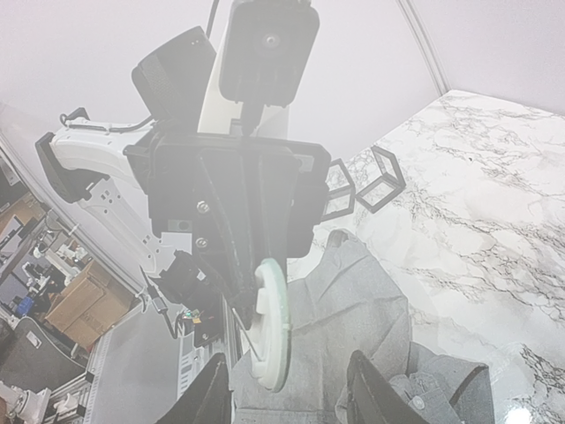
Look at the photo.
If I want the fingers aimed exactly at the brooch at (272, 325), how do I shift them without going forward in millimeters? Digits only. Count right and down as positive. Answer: [-4, -27]
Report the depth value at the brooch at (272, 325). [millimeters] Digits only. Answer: 77
